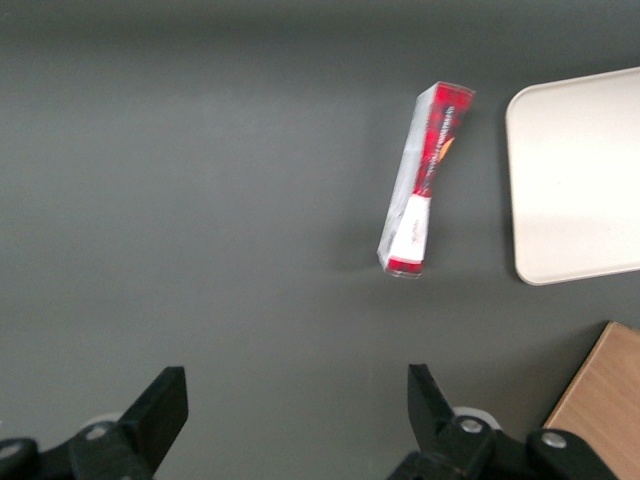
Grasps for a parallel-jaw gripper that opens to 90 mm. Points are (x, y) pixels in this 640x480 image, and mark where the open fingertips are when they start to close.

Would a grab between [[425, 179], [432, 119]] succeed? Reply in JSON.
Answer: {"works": false, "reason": "too_narrow"}

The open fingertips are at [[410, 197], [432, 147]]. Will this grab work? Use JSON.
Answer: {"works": false, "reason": "too_narrow"}

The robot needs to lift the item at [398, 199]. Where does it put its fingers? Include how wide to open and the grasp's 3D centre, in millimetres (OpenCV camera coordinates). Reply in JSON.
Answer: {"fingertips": [[394, 155], [444, 206]], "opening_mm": 83, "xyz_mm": [110, -73, 440]}

